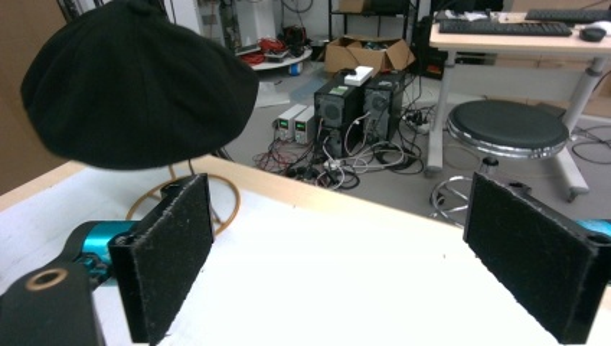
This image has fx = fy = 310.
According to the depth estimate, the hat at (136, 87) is 280 millimetres from the camera.
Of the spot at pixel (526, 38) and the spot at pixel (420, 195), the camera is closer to the spot at pixel (526, 38).
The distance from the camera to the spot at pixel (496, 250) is 87 millimetres.
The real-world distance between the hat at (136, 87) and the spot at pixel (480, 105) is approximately 1051 millimetres.
